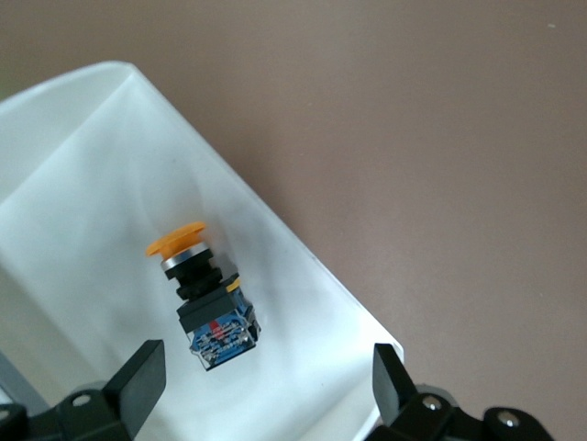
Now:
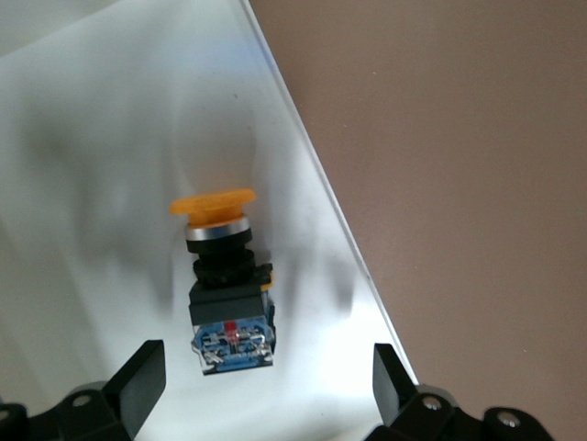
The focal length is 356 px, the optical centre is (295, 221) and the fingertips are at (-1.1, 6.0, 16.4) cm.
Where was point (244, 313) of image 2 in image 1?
[220, 312]
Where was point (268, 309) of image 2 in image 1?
[243, 304]
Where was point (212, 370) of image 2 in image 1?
[212, 365]
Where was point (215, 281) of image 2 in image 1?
[192, 294]
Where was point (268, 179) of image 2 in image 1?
[216, 210]
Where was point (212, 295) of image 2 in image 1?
[193, 305]
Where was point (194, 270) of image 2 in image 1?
[177, 292]
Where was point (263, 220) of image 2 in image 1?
[222, 241]
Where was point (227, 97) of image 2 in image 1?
[169, 164]
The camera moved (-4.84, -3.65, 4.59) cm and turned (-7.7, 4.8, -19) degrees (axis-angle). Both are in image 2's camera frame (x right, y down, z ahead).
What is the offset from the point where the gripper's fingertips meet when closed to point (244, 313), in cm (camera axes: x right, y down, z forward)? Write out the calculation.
Match in image 1: (220, 312)
Lens distortion: small
Without the rotation = (220, 312) rotated by (7.7, -4.8, 19) degrees = (172, 231)
Shift in y = 231 - 313 = -82 px
Pixels from centre = 231 - 221 = 10 px
Depth = (focal length * move down - pixels from centre * move ahead) / shift = (356 * (-3.65) - 10 * 4.59) / (-82) = (-1299.4 - 45.9) / (-82) = -1345.3 / (-82) = 16.4 cm
Right of the camera = (x - centre x) * depth / focal length = (244 - 295) * 16.4 / 356 = -2.3 cm
Down from the camera = (y - centre y) * depth / focal length = (313 - 221) * 16.4 / 356 = 4.2 cm
From the fingertips = (right, down, depth) - fingertips = (-2.3, 4.2, 16.4) - (-1.1, 6.0, 16.4) = (-1.2, -1.8, 0.0) cm
Between the fingers? maybe
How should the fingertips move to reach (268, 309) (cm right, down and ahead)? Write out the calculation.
Match in image 1: (243, 304)
Lens distortion: small
Without the rotation = (243, 304) rotated by (7.7, -4.8, 19) degrees = (197, 231)
Shift in y = 231 - 309 = -78 px
Pixels from centre = 231 - 221 = 10 px
Depth = (focal length * move down - pixels from centre * move ahead) / shift = (356 * (-3.65) - 10 * 4.59) / (-78) = (-1299.4 - 45.9) / (-78) = -1345.3 / (-78) = 17.2 cm
Right of the camera = (x - centre x) * depth / focal length = (268 - 295) * 17.2 / 356 = -1.3 cm
Down from the camera = (y - centre y) * depth / focal length = (309 - 221) * 17.2 / 356 = 4.3 cm
From the fingertips = (right, down, depth) - fingertips = (-1.3, 4.3, 17.2) - (-1.1, 6.0, 16.4) = (-0.2, -1.7, 0.8) cm
Between the fingers? maybe
